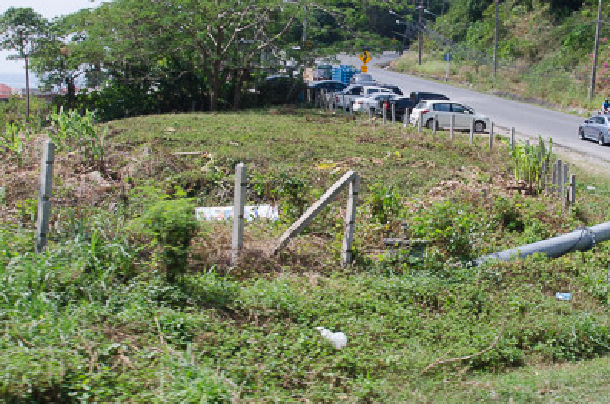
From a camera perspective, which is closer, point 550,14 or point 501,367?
point 501,367

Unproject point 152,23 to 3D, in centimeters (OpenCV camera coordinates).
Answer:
(-590, -703, 3791)

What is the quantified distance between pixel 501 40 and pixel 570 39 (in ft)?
43.8

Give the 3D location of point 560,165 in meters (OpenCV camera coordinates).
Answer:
(5.71, -0.83, 20.45)

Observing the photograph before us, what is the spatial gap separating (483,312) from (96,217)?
443cm

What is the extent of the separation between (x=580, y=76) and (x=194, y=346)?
56773mm

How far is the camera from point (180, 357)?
26.6 feet

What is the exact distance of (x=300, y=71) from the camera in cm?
4394

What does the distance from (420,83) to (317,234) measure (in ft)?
210

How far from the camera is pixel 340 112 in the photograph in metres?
41.1

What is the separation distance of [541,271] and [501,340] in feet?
9.23

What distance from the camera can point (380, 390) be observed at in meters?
8.27

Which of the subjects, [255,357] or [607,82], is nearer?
[255,357]

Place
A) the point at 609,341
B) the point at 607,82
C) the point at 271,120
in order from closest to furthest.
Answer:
the point at 609,341 → the point at 271,120 → the point at 607,82

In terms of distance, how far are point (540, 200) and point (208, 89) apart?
2524cm

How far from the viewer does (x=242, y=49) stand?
130ft

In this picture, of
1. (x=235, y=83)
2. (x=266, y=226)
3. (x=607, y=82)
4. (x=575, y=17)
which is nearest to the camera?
(x=266, y=226)

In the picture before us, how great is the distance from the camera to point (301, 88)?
44.7 metres

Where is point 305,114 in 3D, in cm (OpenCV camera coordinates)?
(6, -354, 3811)

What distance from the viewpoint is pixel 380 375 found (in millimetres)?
8646

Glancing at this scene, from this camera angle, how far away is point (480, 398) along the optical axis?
8.32 metres

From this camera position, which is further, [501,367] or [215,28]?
[215,28]

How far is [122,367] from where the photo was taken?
796cm
